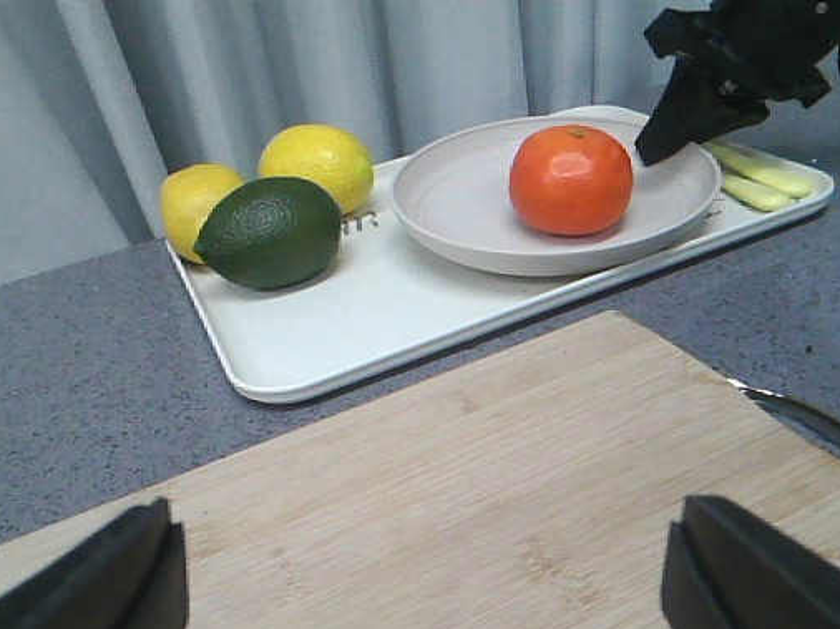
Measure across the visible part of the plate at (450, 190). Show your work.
True size ≈ 19.7 cm
Opposite edges: (392, 202), (719, 189)
Size in pixels = √((719 − 392)² + (202 − 189)²) = 327 px
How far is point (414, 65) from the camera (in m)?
0.654
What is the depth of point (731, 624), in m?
0.096
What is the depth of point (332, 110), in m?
0.626
